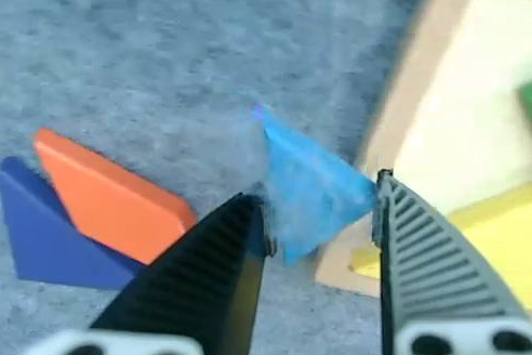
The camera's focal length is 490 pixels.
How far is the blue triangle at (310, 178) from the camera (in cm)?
12.2
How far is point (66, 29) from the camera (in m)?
0.138
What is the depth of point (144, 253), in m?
0.165
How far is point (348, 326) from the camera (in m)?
0.189
